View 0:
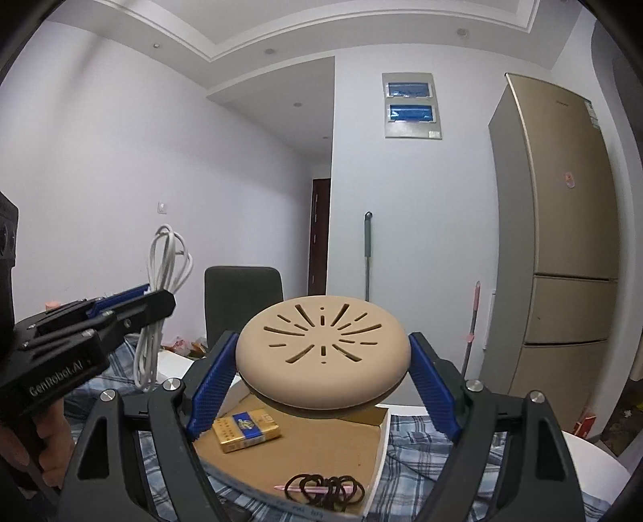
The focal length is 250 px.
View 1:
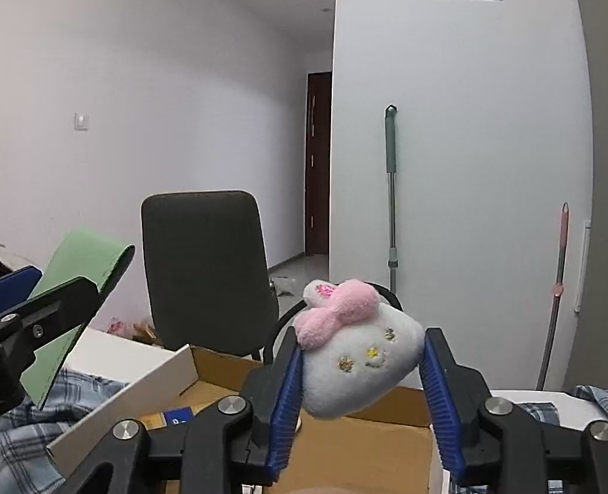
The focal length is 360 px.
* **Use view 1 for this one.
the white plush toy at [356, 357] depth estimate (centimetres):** 10
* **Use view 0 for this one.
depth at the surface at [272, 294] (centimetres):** 105
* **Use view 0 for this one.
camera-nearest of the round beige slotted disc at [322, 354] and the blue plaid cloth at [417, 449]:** round beige slotted disc
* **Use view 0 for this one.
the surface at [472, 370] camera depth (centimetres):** 113
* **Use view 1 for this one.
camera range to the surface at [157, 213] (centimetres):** 95
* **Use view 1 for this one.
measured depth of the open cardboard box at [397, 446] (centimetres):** 24
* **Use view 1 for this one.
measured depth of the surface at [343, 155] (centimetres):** 129
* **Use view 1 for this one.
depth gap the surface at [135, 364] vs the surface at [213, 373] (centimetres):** 6
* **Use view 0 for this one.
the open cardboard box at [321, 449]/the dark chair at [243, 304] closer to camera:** open cardboard box
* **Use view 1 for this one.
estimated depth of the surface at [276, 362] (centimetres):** 10
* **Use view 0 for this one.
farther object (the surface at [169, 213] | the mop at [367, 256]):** surface at [169, 213]
